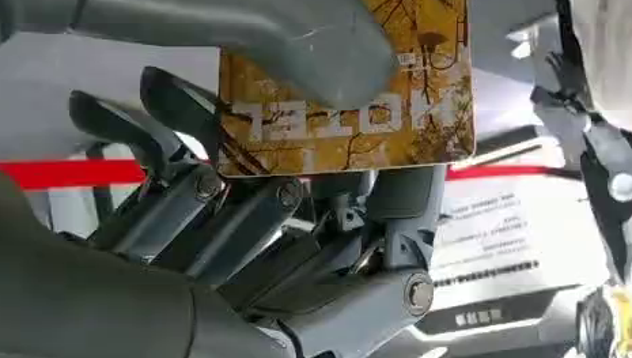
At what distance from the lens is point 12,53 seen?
7.980 feet

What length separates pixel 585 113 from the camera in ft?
5.621

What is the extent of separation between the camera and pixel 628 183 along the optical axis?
1622 millimetres

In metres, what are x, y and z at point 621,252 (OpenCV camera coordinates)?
(0.938, 0.226, 1.716)

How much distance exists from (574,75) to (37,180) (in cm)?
150.4

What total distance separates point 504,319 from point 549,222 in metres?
1.258

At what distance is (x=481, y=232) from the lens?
6.967 meters

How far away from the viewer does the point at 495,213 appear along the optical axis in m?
6.876

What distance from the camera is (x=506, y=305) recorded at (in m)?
6.780

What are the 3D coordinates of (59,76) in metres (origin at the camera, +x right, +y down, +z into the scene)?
(-1.128, -0.456, 2.724)

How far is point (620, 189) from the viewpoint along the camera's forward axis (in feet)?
5.387

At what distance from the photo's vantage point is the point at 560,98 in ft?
5.775

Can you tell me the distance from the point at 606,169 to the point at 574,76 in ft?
1.016

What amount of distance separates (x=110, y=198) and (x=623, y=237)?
2.944 metres

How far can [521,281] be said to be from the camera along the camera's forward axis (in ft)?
21.964

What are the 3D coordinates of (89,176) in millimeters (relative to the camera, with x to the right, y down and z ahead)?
(-393, -6, 1078)
